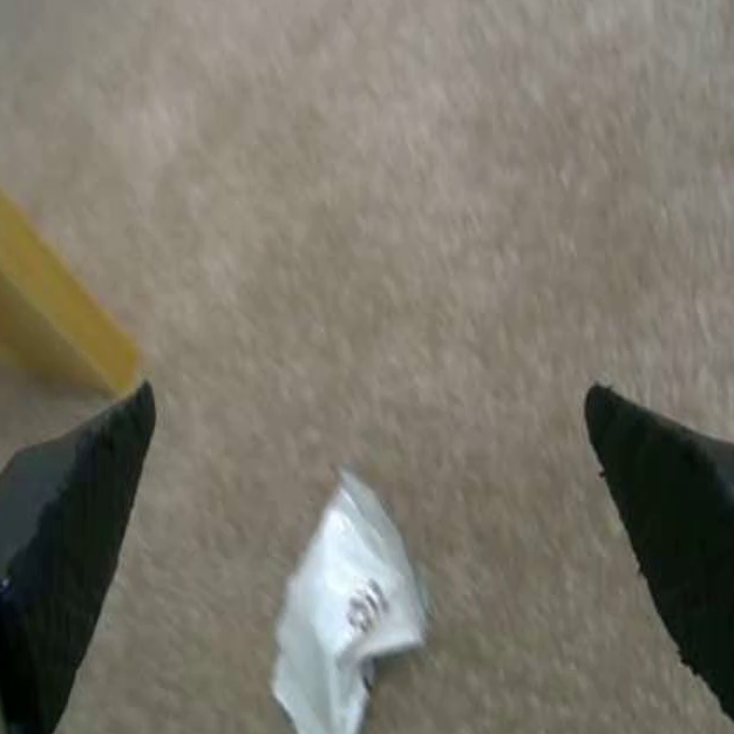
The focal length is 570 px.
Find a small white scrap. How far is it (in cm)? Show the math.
Position in the image: (346, 614)
Edge pixels: (284, 602), (393, 654)
Apparent size = √((393 − 284)² + (654 − 602)²) = 121 px
Physical size ≈ 5.2 cm
Depth = focal length × physical size ÷ apparent size = 570 × 5.2 ÷ 121 = 24.5 cm
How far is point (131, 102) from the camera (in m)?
0.522
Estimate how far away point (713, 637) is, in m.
0.090
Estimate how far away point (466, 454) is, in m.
0.258
